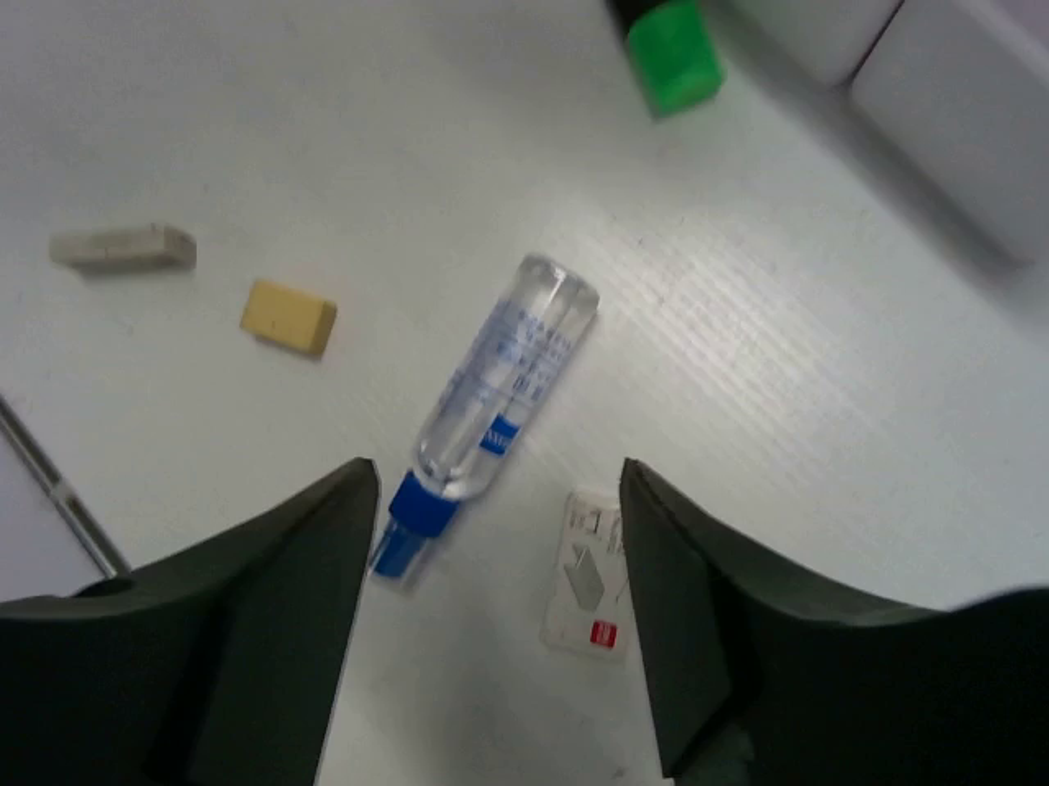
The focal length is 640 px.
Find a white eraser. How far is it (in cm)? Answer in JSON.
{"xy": [143, 246], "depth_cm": 25.7}
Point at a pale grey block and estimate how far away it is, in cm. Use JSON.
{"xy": [953, 82], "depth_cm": 18.6}
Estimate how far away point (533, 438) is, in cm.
24.7
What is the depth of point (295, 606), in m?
0.099
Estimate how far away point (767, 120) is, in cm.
23.8
